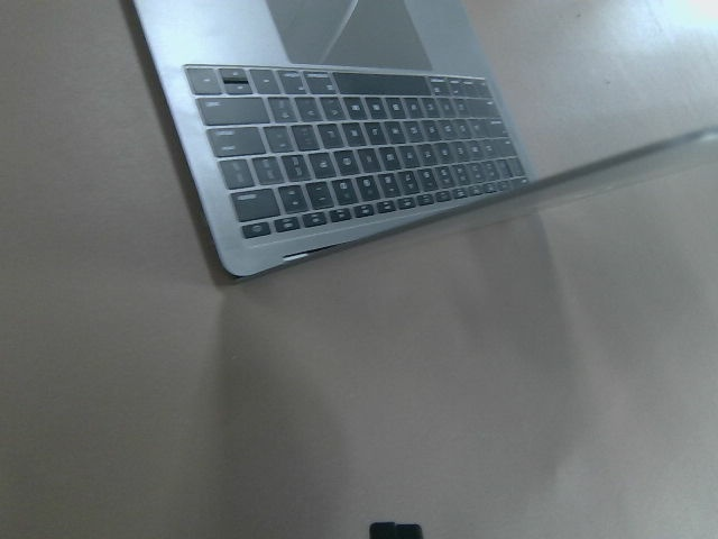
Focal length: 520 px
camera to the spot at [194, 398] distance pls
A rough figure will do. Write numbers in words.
Twenty-four centimetres.
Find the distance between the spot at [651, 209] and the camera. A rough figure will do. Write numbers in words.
Fifty-nine centimetres.
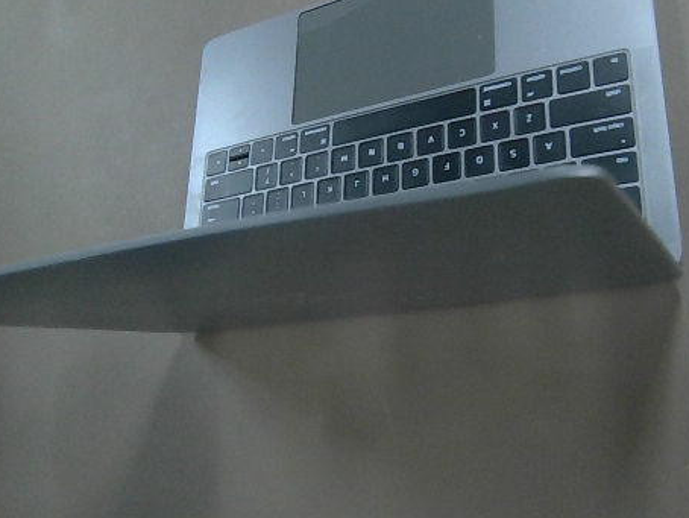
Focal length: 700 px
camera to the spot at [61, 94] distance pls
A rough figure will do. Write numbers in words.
Sixty-one centimetres.
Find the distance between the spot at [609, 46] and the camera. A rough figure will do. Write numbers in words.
Thirty-six centimetres.
